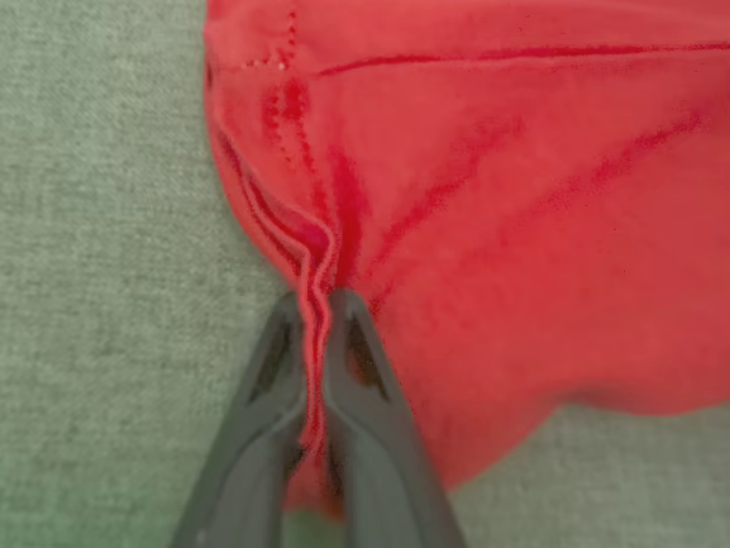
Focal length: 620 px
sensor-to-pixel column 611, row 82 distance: 13.2 centimeters.
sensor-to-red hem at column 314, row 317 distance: 9.6 centimeters.
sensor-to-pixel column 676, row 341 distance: 11.1 centimeters.
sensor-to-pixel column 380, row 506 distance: 6.9 centimeters.
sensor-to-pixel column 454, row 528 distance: 6.7 centimeters.
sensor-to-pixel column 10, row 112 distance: 10.2 centimeters.
